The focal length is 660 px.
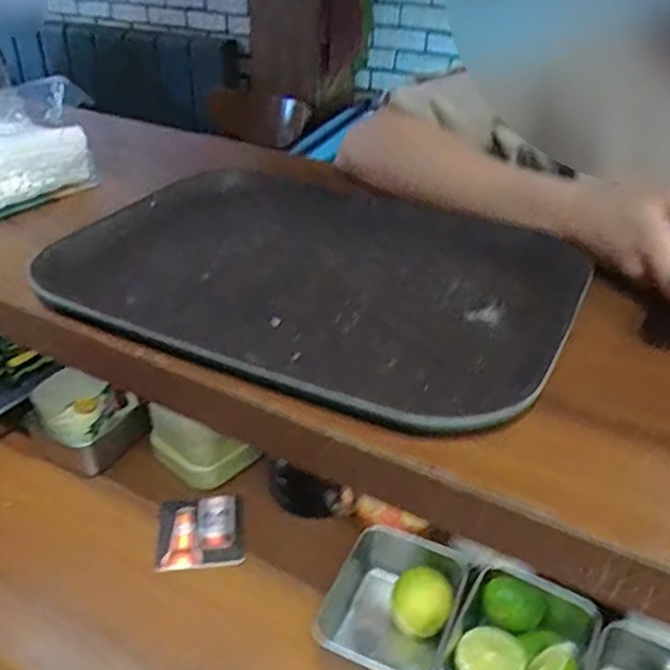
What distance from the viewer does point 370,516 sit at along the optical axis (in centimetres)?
66.1

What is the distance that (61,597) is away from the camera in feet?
2.176

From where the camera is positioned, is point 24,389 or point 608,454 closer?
point 608,454

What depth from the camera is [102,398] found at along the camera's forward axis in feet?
2.560

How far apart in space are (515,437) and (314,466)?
105mm

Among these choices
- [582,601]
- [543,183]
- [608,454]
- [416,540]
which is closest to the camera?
[608,454]

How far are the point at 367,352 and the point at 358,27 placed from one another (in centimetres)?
212.5

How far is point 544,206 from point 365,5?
77.52 inches

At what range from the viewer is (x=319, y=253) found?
48.4cm

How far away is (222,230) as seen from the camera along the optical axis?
0.520m

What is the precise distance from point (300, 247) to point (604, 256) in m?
0.216

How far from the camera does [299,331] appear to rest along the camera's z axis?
40.6 centimetres

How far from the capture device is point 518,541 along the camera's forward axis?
30.1cm

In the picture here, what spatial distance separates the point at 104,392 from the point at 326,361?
47.7 centimetres

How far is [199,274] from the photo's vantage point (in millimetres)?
459

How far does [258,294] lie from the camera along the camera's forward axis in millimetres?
439

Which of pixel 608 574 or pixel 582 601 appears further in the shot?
pixel 582 601

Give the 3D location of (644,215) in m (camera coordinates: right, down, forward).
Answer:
(0.203, -0.079, 0.433)

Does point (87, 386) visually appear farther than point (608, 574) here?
Yes

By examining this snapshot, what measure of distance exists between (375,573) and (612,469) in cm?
39.8

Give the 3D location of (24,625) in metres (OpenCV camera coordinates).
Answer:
(-0.305, 0.286, 0.648)

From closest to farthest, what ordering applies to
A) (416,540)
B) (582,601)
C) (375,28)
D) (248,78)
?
(582,601), (416,540), (375,28), (248,78)

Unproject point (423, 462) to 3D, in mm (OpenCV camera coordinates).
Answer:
(43, 62, 318)
